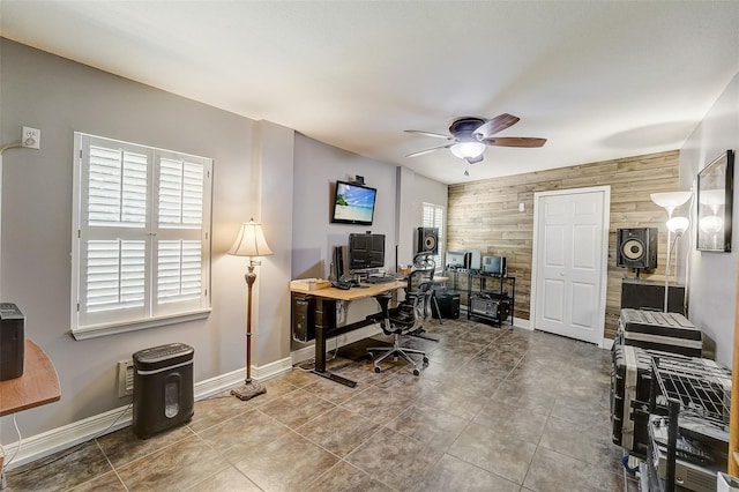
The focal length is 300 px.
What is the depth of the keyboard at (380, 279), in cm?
394.3
